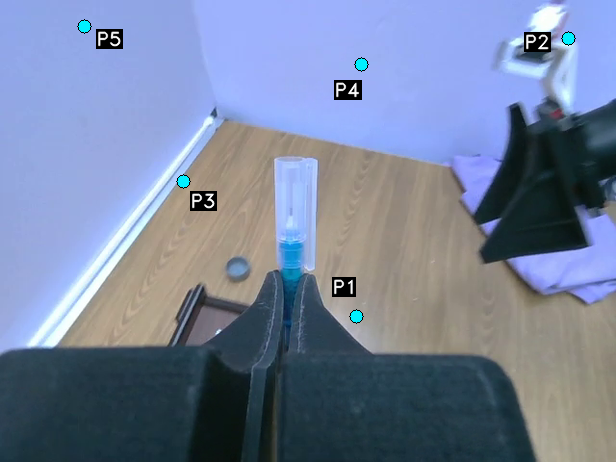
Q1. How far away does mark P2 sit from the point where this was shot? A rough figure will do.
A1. ~51 cm.

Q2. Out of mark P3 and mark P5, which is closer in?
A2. Mark P5.

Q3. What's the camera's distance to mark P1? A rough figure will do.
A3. ~49 cm.

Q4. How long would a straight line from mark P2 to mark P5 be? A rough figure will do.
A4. ~63 cm.

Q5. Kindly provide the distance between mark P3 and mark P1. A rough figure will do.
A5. ~37 cm.

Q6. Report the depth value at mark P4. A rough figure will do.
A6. ~63 cm.

